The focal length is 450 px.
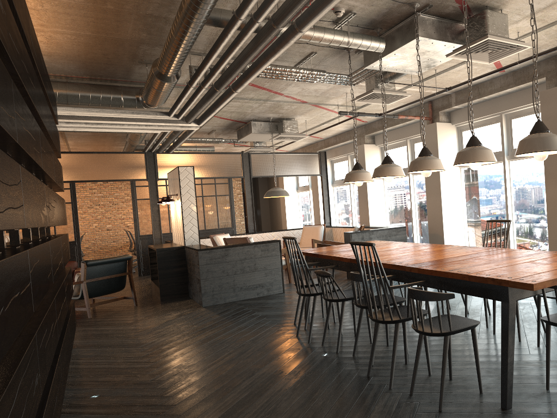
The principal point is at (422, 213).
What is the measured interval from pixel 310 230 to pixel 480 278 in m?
7.88

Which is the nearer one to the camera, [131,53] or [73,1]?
[73,1]

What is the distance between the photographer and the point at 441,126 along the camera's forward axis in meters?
8.22

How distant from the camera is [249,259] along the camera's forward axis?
6.79 meters

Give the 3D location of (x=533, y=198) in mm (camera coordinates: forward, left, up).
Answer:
(7173, -1764, 241)

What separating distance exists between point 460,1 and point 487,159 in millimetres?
1690

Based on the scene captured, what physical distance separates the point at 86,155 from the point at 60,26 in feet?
19.7

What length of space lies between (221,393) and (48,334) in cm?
118

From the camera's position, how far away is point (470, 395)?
9.71ft

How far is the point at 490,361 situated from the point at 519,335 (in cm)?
53

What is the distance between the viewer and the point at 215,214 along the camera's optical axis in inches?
449

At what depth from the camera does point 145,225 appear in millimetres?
10503

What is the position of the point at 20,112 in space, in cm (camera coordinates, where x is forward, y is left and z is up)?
(223, 198, 50)

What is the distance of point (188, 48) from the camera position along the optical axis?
404 centimetres

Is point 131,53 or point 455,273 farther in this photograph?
point 131,53

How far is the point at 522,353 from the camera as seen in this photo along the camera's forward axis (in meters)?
3.66

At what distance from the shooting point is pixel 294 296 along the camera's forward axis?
6688mm

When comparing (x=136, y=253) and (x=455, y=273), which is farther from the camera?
(x=136, y=253)

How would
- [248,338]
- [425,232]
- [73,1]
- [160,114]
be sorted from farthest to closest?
[425,232], [160,114], [248,338], [73,1]

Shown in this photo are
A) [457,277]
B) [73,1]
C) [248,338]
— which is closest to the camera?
[457,277]

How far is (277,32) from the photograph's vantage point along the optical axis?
11.8 feet

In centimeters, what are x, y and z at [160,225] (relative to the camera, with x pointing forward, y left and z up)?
(976, 565, -26)

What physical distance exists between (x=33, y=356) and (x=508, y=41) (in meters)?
4.03
